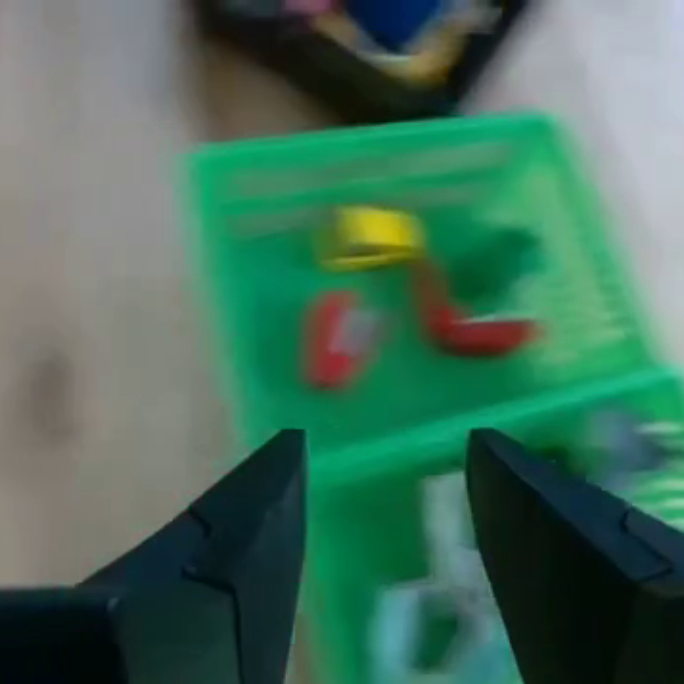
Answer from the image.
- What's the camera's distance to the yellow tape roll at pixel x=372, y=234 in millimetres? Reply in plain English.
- The camera's distance to the yellow tape roll at pixel x=372, y=234 comes out to 250 millimetres.
